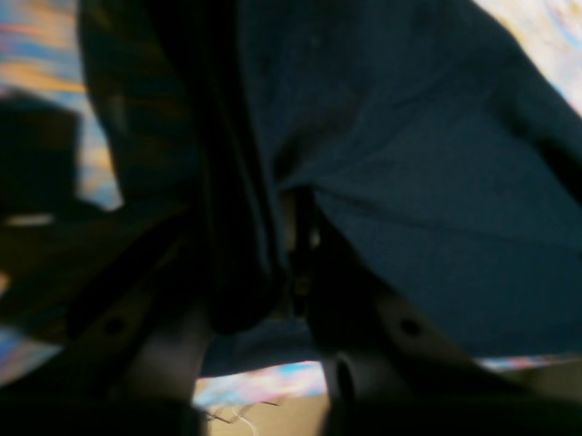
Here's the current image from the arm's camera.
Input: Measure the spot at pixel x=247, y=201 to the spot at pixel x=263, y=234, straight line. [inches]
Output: 0.4 inches
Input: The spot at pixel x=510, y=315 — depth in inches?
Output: 9.1 inches
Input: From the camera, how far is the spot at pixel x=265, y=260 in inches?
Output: 3.8 inches
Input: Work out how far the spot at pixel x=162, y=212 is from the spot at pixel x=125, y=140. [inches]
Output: 1.1 inches
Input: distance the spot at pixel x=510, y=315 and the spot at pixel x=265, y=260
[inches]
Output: 8.3 inches
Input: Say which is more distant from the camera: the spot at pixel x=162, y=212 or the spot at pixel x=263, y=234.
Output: The spot at pixel x=162, y=212
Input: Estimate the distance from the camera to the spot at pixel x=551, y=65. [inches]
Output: 8.1 inches
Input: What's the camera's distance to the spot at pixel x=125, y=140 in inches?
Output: 4.3 inches
